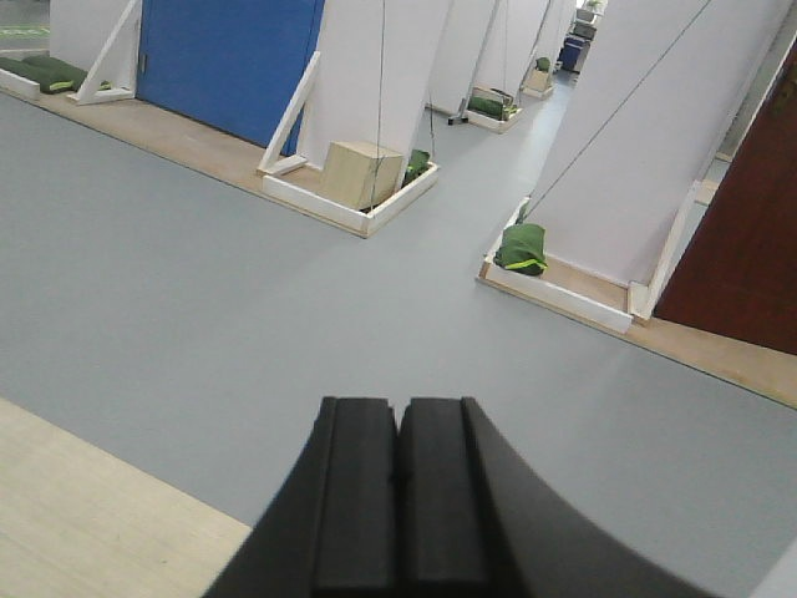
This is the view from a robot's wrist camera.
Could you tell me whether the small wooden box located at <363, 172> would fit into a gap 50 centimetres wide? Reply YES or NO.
YES.
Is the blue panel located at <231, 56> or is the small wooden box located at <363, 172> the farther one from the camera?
The blue panel.
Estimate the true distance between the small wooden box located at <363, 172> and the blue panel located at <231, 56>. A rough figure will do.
Approx. 108 centimetres.
